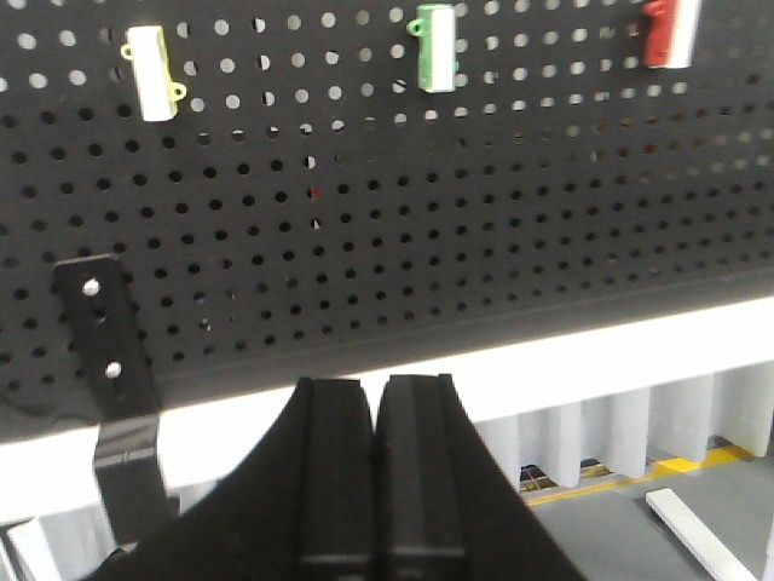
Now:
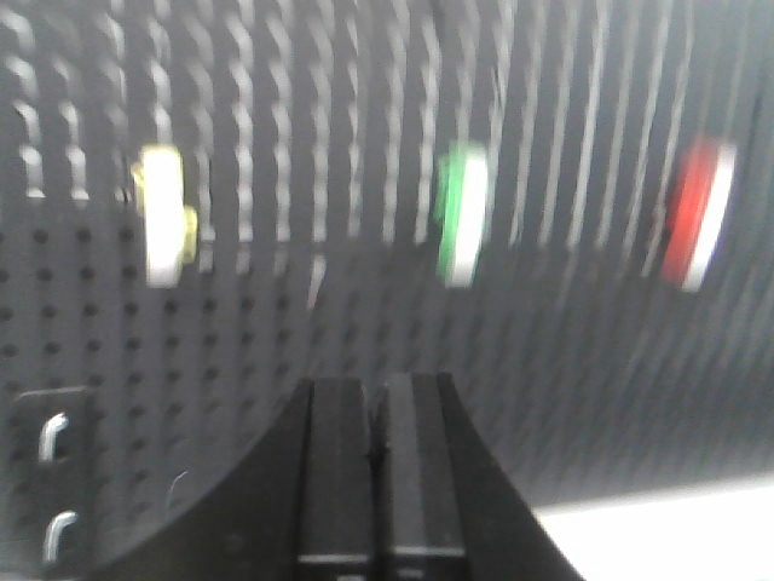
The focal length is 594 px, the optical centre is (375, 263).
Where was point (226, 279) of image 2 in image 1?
[221, 140]
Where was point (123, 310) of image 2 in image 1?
[133, 182]
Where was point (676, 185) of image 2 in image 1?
out of view
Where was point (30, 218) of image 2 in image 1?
[36, 101]
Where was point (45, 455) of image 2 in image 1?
[86, 317]
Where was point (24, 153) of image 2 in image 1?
[21, 39]
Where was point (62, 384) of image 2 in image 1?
[90, 252]
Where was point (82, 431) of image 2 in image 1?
[115, 293]
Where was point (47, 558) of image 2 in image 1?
[104, 405]
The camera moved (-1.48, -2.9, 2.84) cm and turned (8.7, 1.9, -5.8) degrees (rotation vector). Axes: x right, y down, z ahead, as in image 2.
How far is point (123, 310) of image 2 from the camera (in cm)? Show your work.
In image 1: (133, 182)
Lens distortion: small
Without the rotation = (133, 182) rotated by (-8.7, -1.9, 5.8) degrees = (118, 247)
Shift in y = 247 - 310 = -63 px
Pixels from centre = 247 - 263 = -16 px
Depth = (focal length · move down - pixels from centre · move ahead) / shift = (594 · (-2.9) - (-16) · 2.84) / (-63) = (-1722.6 - (-45.44)) / (-63) = -1677.16 / (-63) = 26.6 cm
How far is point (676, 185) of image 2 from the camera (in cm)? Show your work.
In image 1: out of view, so can't triangulate
Depth ≈ 33.8 cm
